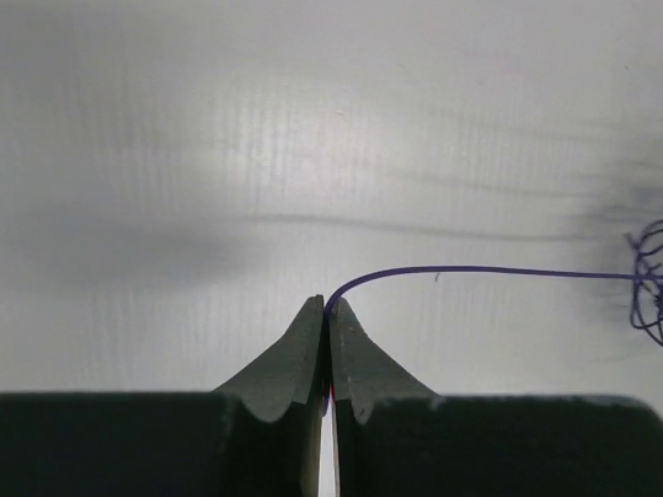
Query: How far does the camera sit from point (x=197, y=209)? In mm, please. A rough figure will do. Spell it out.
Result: one hundred eighty-nine millimetres
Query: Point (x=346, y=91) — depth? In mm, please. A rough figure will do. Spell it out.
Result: one hundred ninety-eight millimetres
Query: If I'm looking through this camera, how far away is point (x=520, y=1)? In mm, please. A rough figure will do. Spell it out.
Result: two hundred fifteen millimetres
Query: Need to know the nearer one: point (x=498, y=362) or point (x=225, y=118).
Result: point (x=225, y=118)
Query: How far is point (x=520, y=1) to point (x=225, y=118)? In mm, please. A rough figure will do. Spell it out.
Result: one hundred forty-four millimetres
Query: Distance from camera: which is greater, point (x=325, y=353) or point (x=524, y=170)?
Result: point (x=524, y=170)
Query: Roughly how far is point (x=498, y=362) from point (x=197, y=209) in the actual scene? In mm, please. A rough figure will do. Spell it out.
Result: one hundred seventy-nine millimetres
